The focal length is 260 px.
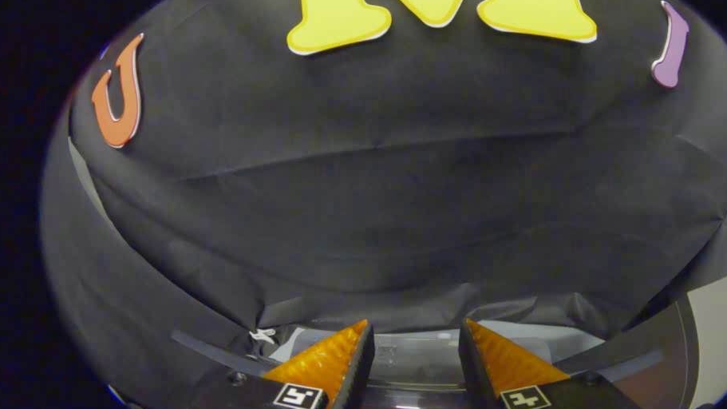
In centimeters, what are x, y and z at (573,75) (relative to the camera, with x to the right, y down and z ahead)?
(25.0, -20.7, 20.5)

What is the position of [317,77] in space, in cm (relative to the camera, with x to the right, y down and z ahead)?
(-6.4, -17.2, 26.9)

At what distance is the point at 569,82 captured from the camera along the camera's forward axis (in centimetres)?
21.3

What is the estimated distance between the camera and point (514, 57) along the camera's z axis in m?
0.22

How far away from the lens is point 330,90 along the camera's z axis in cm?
27.4

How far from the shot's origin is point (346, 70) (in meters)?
0.26

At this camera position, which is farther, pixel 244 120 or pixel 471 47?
pixel 244 120

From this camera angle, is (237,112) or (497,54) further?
(237,112)

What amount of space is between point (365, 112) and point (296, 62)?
4.68 inches

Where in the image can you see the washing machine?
(416, 361)

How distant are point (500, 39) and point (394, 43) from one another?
12.2cm

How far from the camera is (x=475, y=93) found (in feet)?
0.83

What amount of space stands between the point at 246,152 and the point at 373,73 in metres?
0.21

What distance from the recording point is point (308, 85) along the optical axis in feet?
0.91

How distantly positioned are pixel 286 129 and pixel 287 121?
0.01 metres

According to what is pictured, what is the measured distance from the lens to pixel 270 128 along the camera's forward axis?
1.027ft

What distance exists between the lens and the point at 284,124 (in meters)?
0.31
